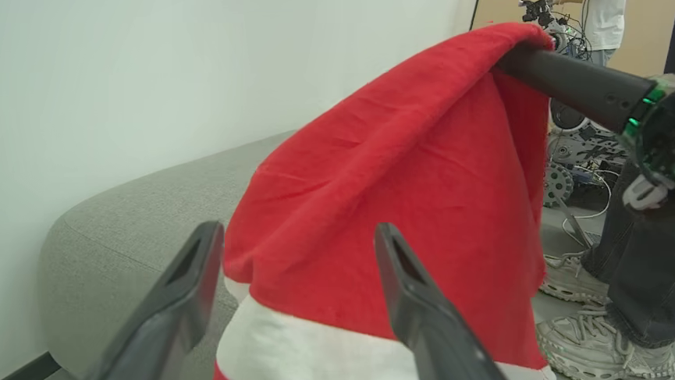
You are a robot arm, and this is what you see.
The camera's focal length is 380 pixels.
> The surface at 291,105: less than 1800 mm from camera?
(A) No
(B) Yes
B
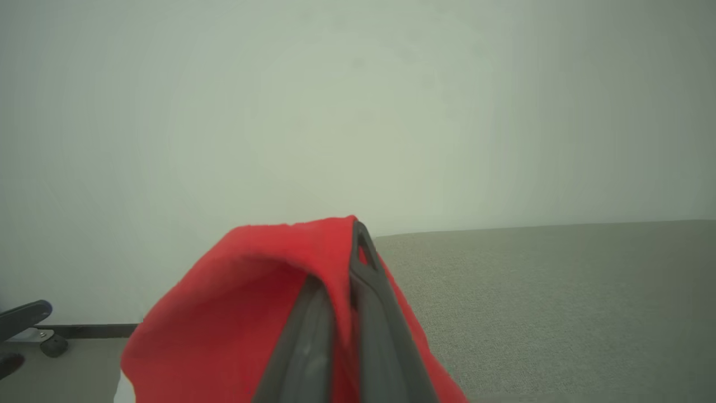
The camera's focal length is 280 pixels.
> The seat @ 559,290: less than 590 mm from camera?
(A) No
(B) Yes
B
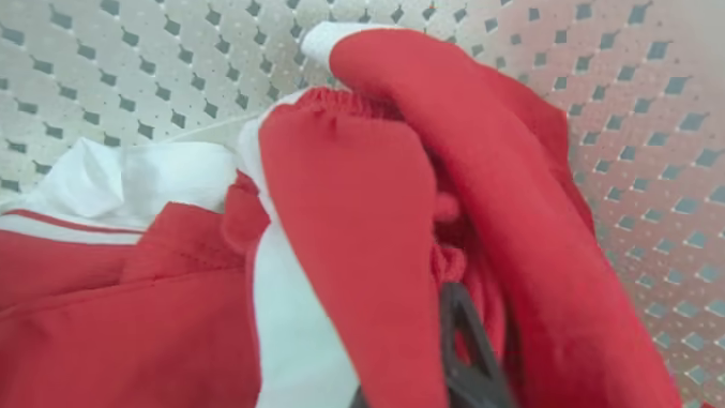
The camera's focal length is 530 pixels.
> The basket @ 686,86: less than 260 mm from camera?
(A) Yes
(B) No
A
